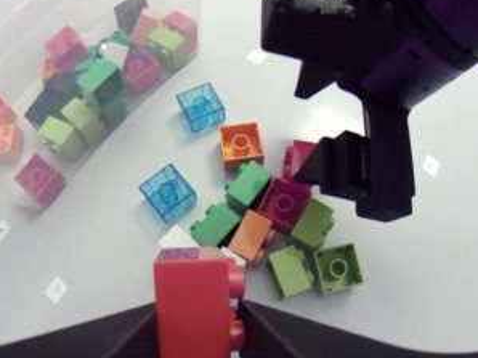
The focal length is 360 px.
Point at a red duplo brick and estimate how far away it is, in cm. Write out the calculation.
Pixel: (196, 278)
Endpoints: (156, 310), (233, 310)
Apparent span = 233 - 156 = 77 px
Real span ≈ 2.1 cm
Distance = focal length · real span / apparent span = 360 · 2.1 / 77 = 9.8 cm
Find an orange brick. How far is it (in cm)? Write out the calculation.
Pixel: (239, 135)
Endpoints: (222, 149), (261, 140)
Apparent span = √((261 - 222)² + (149 - 140)²) = 40 px
Real span ≈ 3.2 cm
Distance = focal length · real span / apparent span = 360 · 3.2 / 40 = 28.8 cm
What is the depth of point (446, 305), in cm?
24.0
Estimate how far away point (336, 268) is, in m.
0.251
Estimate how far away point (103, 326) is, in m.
0.075
